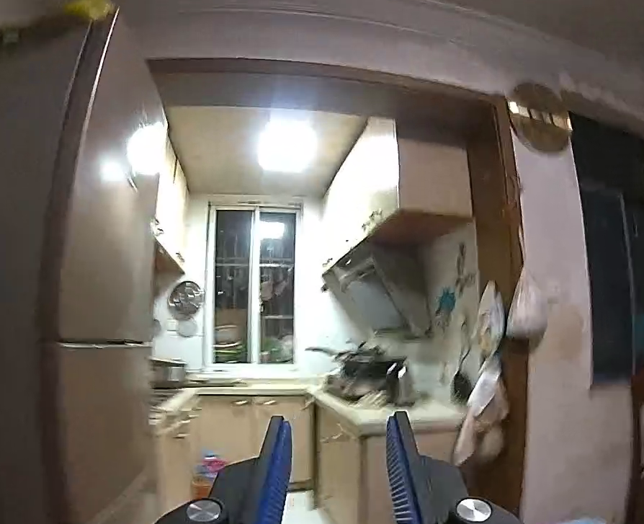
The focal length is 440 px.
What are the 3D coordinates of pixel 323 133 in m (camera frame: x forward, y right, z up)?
(2.662, 0.003, 0.793)

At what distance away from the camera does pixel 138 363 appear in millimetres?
1083

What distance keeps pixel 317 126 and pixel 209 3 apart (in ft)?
3.73

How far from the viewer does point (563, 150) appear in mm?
1745

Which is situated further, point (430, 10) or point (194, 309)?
point (194, 309)

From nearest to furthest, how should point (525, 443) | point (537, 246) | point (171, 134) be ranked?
point (525, 443), point (537, 246), point (171, 134)

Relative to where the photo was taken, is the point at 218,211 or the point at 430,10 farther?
the point at 218,211

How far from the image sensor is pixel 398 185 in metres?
1.88

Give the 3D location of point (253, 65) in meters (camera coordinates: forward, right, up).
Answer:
(1.551, -0.262, 0.748)

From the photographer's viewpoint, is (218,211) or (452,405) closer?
(452,405)

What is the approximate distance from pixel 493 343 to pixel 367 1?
1509 millimetres

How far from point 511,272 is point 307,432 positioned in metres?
1.93

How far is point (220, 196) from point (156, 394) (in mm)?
1856

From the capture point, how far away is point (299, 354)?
3.63 m

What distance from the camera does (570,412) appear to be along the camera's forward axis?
1.52 meters

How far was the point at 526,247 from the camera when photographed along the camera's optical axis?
1598 millimetres

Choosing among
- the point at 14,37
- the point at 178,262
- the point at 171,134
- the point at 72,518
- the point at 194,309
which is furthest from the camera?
the point at 194,309

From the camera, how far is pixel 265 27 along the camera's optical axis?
5.212 ft

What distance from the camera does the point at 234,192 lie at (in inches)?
143.77

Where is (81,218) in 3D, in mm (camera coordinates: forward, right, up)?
(752, -456, 92)

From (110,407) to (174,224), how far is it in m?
2.18

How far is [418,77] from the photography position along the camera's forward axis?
5.456 feet

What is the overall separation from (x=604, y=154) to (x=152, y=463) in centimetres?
242.3
